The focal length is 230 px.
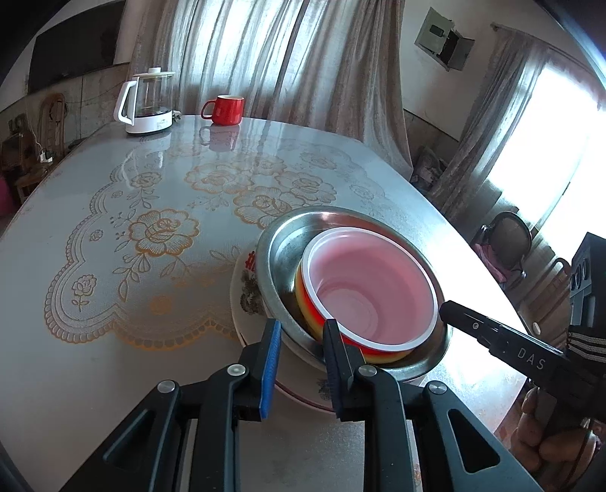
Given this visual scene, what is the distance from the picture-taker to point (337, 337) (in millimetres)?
102

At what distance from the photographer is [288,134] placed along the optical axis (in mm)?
611

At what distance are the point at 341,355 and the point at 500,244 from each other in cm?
219.7

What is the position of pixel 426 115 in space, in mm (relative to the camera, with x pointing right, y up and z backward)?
(1385, 1644, -1905)

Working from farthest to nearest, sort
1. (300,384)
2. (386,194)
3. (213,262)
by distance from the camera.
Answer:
(386,194), (213,262), (300,384)

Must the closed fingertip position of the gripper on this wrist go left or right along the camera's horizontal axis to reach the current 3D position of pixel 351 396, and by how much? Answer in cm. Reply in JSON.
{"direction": "right", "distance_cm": 1.7}

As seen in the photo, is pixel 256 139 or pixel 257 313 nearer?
pixel 257 313

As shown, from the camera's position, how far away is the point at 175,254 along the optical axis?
0.220 meters

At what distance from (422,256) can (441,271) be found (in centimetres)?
17.9

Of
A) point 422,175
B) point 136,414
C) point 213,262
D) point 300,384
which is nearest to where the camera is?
point 136,414

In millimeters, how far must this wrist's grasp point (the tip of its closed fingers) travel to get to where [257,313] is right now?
44

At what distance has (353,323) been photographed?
196 millimetres

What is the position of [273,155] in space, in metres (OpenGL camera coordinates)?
(-0.060, 0.236, -0.463)

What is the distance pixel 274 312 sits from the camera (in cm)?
13.2

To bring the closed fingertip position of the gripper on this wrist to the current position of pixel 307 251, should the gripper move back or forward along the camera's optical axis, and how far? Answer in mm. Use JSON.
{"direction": "forward", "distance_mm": 36}

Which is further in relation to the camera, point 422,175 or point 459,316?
point 422,175

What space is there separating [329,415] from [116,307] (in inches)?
8.14

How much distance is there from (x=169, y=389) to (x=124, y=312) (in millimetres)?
147

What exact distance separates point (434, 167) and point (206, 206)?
8.595 ft

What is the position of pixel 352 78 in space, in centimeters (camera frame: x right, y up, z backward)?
(37.9, 137.9, -128.3)

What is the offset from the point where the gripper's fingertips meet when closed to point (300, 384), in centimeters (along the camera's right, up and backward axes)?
(0.0, -4.1, -0.3)

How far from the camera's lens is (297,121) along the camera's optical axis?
155.2cm

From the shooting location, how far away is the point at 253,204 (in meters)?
0.318

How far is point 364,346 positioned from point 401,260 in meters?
0.103

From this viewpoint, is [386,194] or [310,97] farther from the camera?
[310,97]

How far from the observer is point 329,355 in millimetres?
93

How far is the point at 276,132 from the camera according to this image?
23.55 inches
